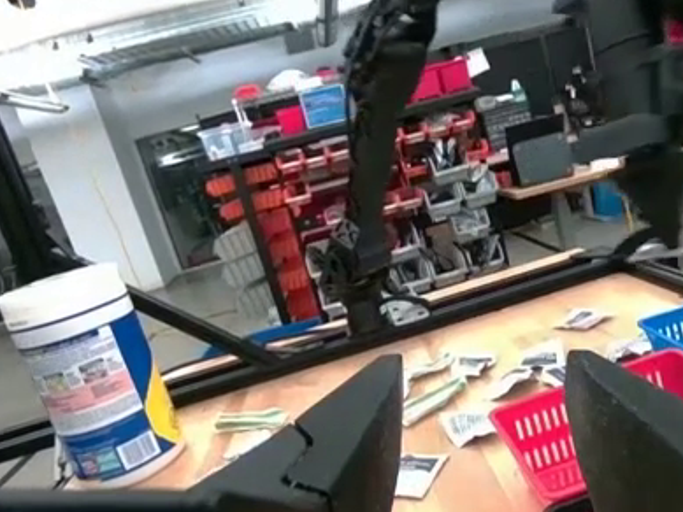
In this picture, how far from the camera is pixel 116,423?
Answer:
Looks like 0.58 metres.
Pixel 337,139 — depth?
Answer:
About 2.34 metres from the camera.
Of the two, pixel 125,121 and pixel 422,213, which is closest to the camera?
Answer:
The closer one is pixel 422,213.
Quick sanity check: pixel 332,107 more than 1 metre out from the camera? Answer yes or no.
Answer:
Yes
please estimate depth for pixel 425,134
Answer:
Roughly 2.29 metres from the viewpoint.
